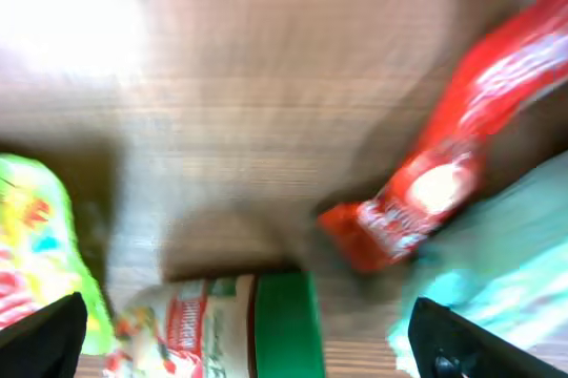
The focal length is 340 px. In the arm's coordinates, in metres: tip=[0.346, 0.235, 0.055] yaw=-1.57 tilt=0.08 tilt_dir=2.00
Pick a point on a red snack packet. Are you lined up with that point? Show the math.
Red snack packet: at (529, 56)
Spot straight below the gripper: (258, 198)
Gap right in the picture ≈ 0.085 m
Gap up in the picture ≈ 0.063 m
Picture right, in the arm's axes = (cos(yaw), sin(yaw)) = (cos(-1.57), sin(-1.57)) = (0.001, -1.000)
Picture up, in the arm's axes = (-sin(yaw), cos(yaw)) = (1.000, 0.001)
Move = gap right × picture right + gap up × picture up = 0.085 × (0.001, -1.000) + 0.063 × (1.000, 0.001) = (0.063, -0.085) m
Target = tip + move = (0.346, 0.235) + (0.063, -0.085) = (0.409, 0.150) m
Length of the move = √(0.063² + (-0.085)²) = 0.106 m
Lined up (within 0.02 m)? 0.106 ≥ 0.02, so no
